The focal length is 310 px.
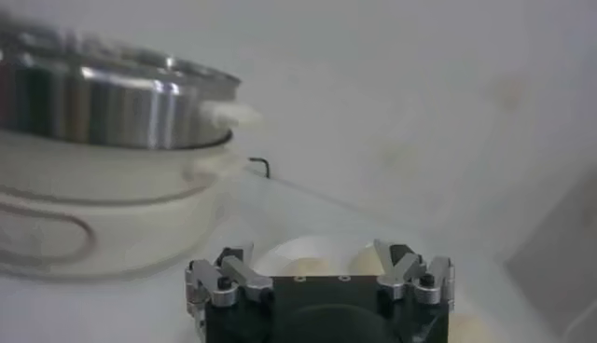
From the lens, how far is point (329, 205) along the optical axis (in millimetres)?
685

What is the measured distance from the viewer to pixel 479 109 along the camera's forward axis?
1.840 ft

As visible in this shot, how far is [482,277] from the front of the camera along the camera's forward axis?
1.985 feet

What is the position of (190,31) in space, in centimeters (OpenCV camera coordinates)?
(-26.6, -35.3, 73.7)

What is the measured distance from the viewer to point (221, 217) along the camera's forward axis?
0.458 meters

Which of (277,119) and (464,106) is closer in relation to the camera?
(464,106)

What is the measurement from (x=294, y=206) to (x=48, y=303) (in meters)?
0.424

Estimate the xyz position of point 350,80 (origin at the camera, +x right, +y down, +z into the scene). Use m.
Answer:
(0.101, -0.198, 0.630)

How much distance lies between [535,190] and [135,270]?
2.117ft

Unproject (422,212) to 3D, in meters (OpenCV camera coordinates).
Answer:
(0.246, 0.072, 0.622)

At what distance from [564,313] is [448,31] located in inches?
22.26

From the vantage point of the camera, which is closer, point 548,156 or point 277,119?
point 548,156

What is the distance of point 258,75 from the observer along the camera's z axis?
2.295 ft

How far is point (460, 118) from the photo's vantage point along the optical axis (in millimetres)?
573

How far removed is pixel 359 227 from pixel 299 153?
0.682 feet

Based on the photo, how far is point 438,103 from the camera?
581 mm

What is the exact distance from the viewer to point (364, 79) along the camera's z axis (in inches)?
24.42

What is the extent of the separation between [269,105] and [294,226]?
293mm

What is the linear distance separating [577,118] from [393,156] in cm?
30.8

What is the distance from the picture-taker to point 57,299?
0.248m
